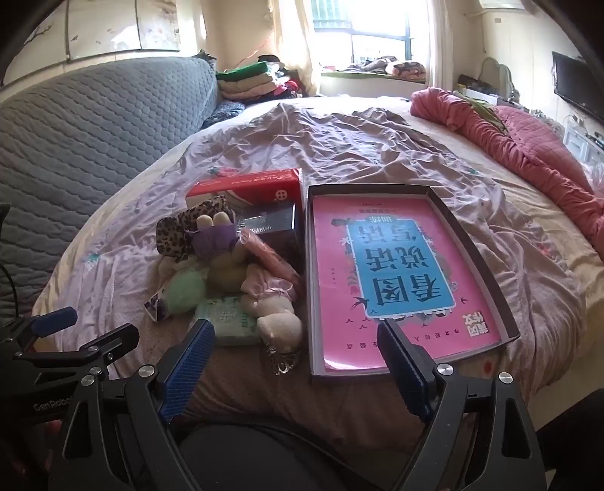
**Question:** Where along the depth axis is the surface at (407, 87), counting from the camera?
Options: 215.8 centimeters | 333.8 centimeters | 139.6 centimeters | 516.1 centimeters
**Answer:** 215.8 centimeters

**Question:** Calculate the distance from the red carton at (245, 187) to the pink book at (396, 280).
Options: 23.5 centimeters | 11.3 centimeters
**Answer:** 23.5 centimeters

**Question:** The pink book at (396, 280): more than 10 centimeters from the lens or not?
Options: Yes | No
**Answer:** Yes

